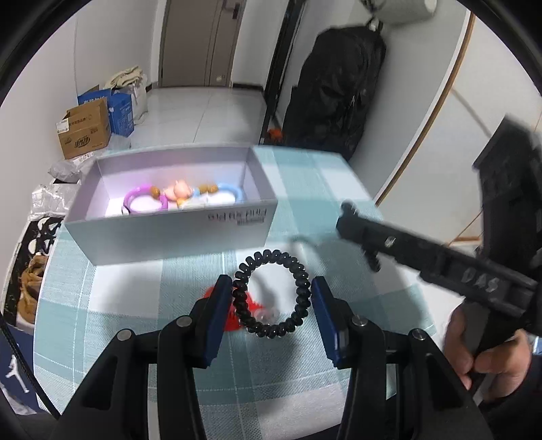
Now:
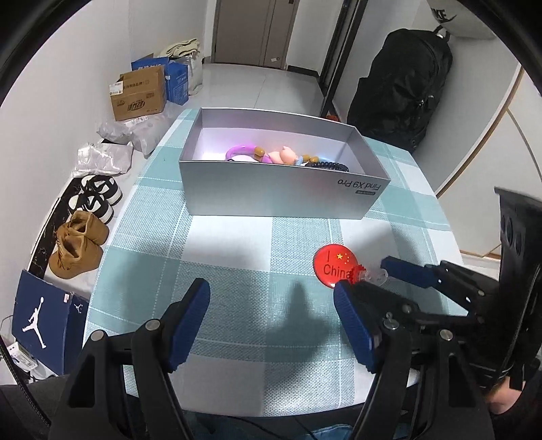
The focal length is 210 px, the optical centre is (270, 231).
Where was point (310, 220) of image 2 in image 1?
[201, 258]
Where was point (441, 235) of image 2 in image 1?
hidden
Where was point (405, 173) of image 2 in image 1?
[331, 180]
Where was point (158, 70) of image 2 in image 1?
[100, 104]
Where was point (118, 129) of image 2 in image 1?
[67, 168]
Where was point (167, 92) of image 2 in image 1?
[111, 124]
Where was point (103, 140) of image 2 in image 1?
[55, 181]
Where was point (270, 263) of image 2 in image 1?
[158, 309]
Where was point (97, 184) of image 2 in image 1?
[51, 227]
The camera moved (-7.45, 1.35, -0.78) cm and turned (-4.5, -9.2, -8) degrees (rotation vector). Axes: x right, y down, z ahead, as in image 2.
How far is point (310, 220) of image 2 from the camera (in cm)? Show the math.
Match in image 1: (201, 258)
Lens distortion: small
Corrected for the turn = (201, 258) rotated by (4.5, 9.2, 8) degrees = (235, 234)
Disparity in x = 235 − 310 = -75 px
Pixels from centre = 235 − 270 = -35 px
Depth = (focal length × move right − pixels from centre × move ahead) ÷ disparity = (210 × (-7.45) − (-35) × (-0.78)) ÷ (-75) = (-1564.5 − 27.3) ÷ (-75) = -1591.8 ÷ (-75) = 21.2 cm
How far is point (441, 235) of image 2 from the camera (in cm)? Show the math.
Match in image 1: hidden, so can't triangulate
Estimated depth ≈ 22.8 cm
